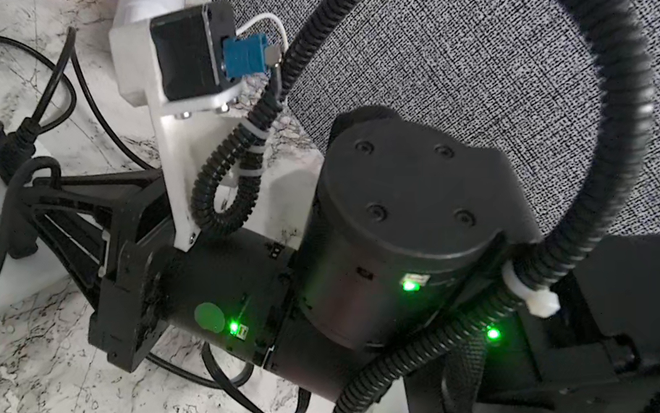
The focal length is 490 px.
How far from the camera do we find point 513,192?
167mm

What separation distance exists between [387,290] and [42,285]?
0.715ft

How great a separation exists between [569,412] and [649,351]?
32 millimetres

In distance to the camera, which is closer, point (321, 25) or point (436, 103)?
point (321, 25)

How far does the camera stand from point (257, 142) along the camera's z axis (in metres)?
0.178

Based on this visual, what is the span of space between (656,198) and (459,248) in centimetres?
57.4

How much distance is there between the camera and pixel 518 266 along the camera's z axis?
0.151 m

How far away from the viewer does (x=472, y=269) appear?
0.524ft

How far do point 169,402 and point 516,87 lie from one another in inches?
20.27

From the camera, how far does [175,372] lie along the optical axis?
1.035 feet

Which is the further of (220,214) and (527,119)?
(527,119)

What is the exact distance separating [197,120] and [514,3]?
51.8 cm

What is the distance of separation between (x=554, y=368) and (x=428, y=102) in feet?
1.640

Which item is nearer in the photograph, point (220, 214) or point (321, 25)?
point (321, 25)

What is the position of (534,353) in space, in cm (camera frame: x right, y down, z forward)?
(7.1, 5.2, 20.3)

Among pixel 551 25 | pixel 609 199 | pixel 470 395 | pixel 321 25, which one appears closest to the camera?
pixel 609 199

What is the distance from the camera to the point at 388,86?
0.673 m

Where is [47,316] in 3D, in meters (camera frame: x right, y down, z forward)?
(-0.175, 0.064, 0.266)

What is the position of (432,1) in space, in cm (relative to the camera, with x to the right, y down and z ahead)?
(10.5, -21.8, 63.3)

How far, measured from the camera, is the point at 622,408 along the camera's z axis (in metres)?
0.205

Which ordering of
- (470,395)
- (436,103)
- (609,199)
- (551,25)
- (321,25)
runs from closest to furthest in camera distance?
(609,199) < (321,25) < (470,395) < (551,25) < (436,103)

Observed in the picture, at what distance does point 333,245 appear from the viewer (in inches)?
5.87

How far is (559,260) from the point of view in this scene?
0.144 meters
